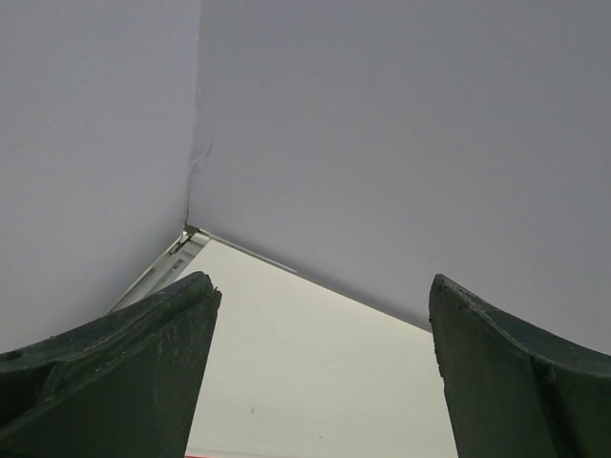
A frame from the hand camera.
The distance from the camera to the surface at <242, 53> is 0.531 m.
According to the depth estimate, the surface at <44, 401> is 0.064 m from the camera.
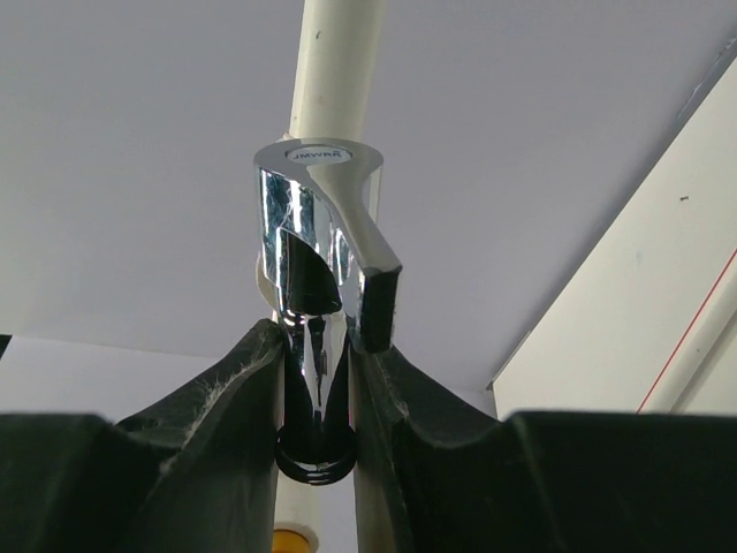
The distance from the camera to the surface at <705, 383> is 0.478 m.
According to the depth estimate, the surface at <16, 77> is 0.504 m from the camera.
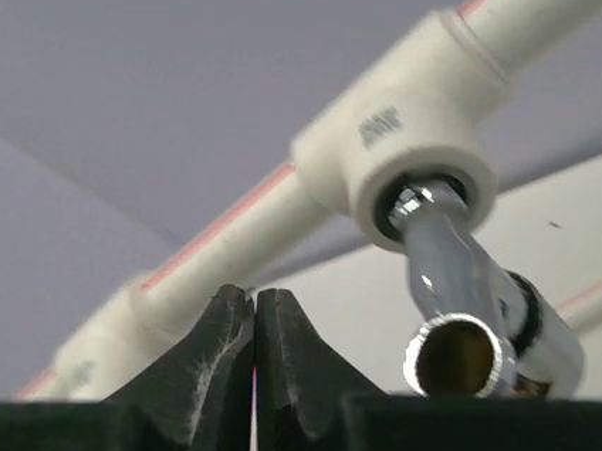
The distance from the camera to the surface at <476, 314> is 0.125 m.
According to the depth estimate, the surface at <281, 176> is 0.198 m from the camera.
